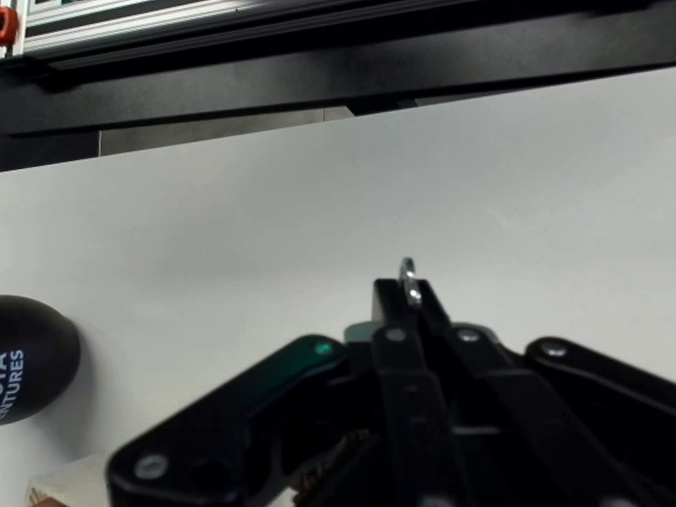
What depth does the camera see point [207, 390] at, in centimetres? 34.1 cm
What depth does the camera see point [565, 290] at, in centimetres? 27.3 cm
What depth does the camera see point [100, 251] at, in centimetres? 38.5 cm
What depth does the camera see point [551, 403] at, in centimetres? 9.7 cm
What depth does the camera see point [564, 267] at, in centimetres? 27.5 cm
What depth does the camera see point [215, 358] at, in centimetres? 34.1 cm
